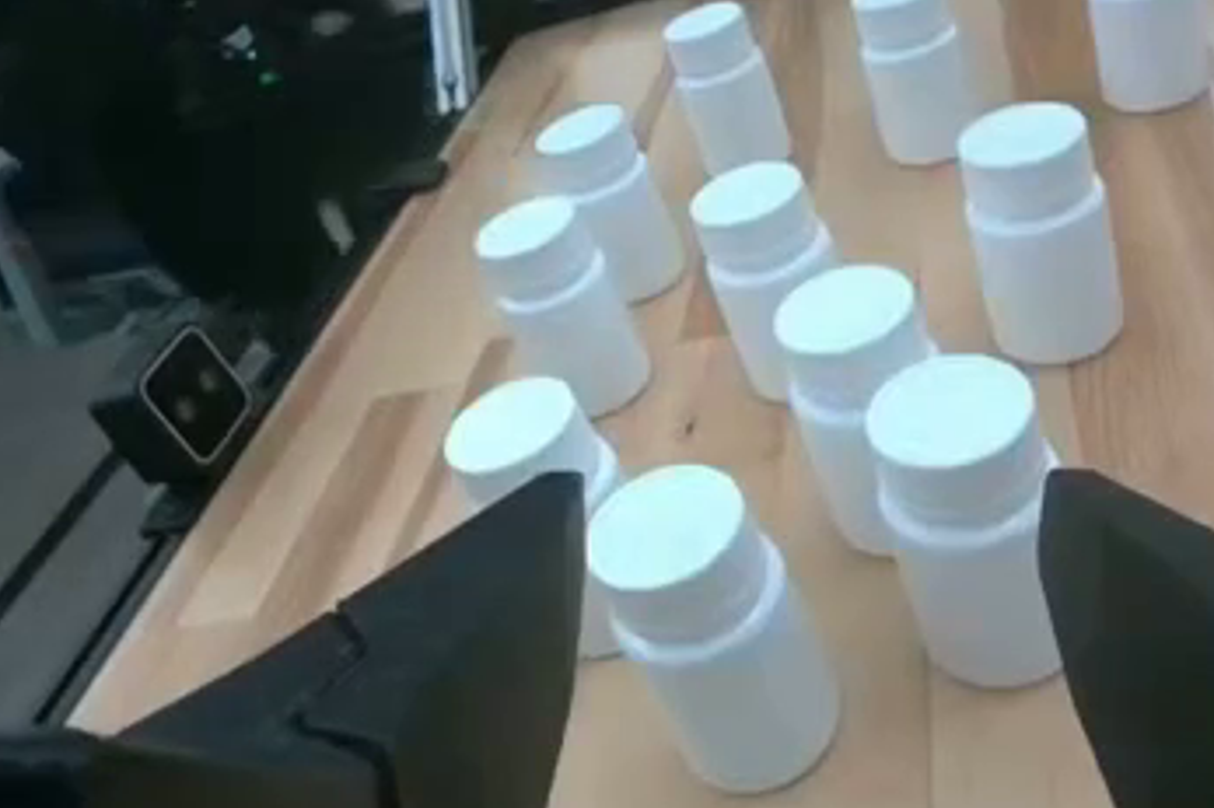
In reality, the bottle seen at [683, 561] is 4cm wide.
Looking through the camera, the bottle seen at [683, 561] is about 23cm away.
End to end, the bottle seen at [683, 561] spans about 8cm.
